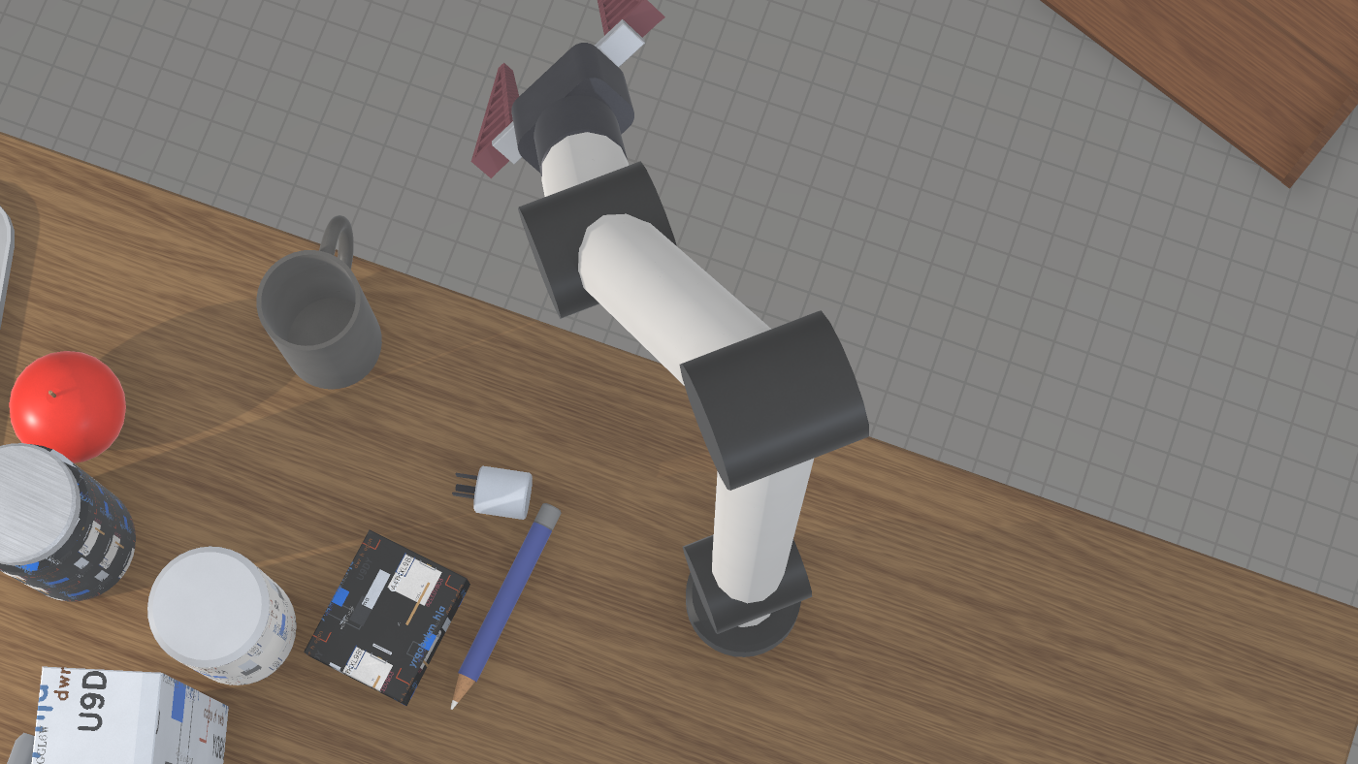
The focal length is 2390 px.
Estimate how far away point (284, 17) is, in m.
2.51
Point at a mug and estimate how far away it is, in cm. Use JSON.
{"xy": [321, 310], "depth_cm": 159.5}
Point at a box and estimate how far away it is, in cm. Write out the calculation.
Location: (387, 618)
Edges: (355, 679), (420, 554)
Size in the image = √((420 - 355)² + (679 - 554)²) = 141 px
Real size ≈ 8.9 cm
Depth = focal length · real size / size in the image = 2390 · 8.9 / 141 = 150.9 cm
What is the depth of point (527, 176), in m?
2.47
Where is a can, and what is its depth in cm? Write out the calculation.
Location: (221, 616)
Edges: (189, 666), (256, 566)
Size in the image = √((256 - 189)² + (666 - 566)²) = 120 px
Real size ≈ 7.1 cm
Depth = focal length · real size / size in the image = 2390 · 7.1 / 120 = 141.4 cm
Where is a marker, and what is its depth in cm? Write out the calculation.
Location: (505, 600)
Edges: (451, 709), (552, 506)
Size in the image = √((552 - 451)² + (709 - 506)²) = 227 px
Real size ≈ 14.6 cm
Depth = focal length · real size / size in the image = 2390 · 14.6 / 227 = 153.7 cm
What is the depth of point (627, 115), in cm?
121.2
